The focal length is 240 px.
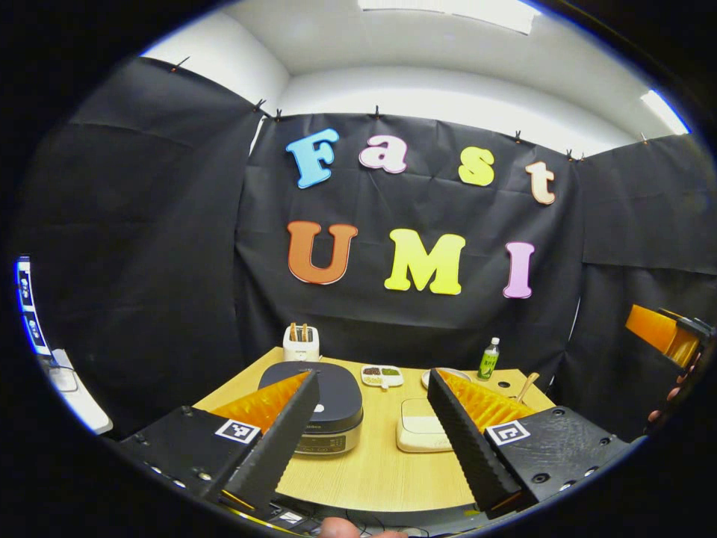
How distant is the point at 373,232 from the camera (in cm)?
98.9

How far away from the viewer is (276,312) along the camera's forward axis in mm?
1001

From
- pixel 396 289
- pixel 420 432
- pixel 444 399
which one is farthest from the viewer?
pixel 396 289

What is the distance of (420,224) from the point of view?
96.4cm

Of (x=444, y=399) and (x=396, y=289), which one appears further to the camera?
(x=396, y=289)

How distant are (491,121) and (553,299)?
1173mm

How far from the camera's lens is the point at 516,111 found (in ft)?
3.170

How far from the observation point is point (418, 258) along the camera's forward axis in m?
0.974

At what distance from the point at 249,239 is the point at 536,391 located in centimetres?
136.0

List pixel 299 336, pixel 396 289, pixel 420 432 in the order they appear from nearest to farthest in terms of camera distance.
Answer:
pixel 420 432 < pixel 299 336 < pixel 396 289

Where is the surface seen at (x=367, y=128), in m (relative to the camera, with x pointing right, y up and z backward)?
(0.024, 0.775, -0.979)

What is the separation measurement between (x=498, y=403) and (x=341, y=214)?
98.5 cm

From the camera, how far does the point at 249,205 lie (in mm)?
993

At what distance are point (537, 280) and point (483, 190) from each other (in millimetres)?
535

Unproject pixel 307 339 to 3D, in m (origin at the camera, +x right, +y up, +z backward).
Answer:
(-0.171, -0.260, -0.739)

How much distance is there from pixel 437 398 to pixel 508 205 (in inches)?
43.06

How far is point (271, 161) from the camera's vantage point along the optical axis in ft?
3.258

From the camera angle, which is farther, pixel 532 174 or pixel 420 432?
pixel 532 174

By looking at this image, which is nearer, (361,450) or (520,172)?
(361,450)

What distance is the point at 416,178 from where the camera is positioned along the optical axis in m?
0.962

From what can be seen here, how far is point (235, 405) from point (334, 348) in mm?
937

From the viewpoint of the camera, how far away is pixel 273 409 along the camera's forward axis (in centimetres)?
9.3

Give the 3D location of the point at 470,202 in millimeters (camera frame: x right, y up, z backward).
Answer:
(485, 335, -931)
